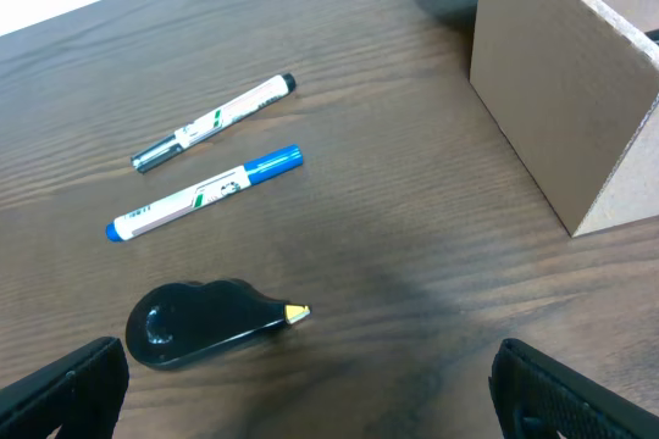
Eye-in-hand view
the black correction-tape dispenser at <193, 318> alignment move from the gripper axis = left 0.057 m; down 0.064 m
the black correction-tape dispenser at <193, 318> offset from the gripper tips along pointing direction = 0.091 m
